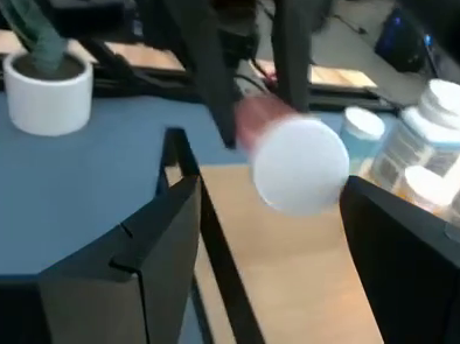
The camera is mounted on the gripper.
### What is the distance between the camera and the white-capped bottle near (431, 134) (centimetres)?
Somewhere near 25.2 centimetres.

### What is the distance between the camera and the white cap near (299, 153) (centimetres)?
Somewhere near 9.8 centimetres.

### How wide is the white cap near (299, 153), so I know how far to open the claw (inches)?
Maybe 1.0 inches.

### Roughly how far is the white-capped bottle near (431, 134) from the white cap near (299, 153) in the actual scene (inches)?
About 7.5 inches, straight-line.

